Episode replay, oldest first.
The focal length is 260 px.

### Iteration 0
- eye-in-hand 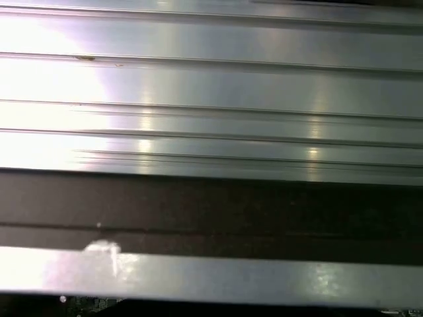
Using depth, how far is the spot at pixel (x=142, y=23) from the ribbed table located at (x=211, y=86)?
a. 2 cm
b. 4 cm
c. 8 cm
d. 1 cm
c. 8 cm
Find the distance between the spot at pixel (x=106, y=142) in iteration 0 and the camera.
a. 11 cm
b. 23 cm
b. 23 cm

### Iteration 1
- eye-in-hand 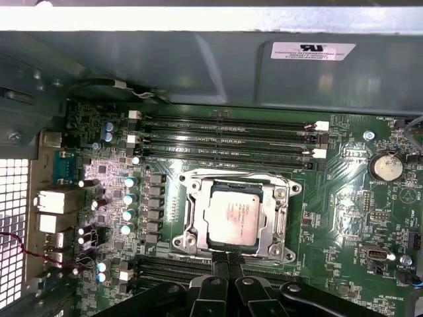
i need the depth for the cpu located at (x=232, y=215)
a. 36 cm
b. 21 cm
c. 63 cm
b. 21 cm
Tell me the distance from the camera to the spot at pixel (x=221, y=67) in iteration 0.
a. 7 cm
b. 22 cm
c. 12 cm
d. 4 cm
b. 22 cm
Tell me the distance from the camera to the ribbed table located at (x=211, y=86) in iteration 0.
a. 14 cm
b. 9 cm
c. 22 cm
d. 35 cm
c. 22 cm
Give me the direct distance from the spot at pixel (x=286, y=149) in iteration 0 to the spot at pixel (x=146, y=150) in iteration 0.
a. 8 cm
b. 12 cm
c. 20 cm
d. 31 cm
b. 12 cm
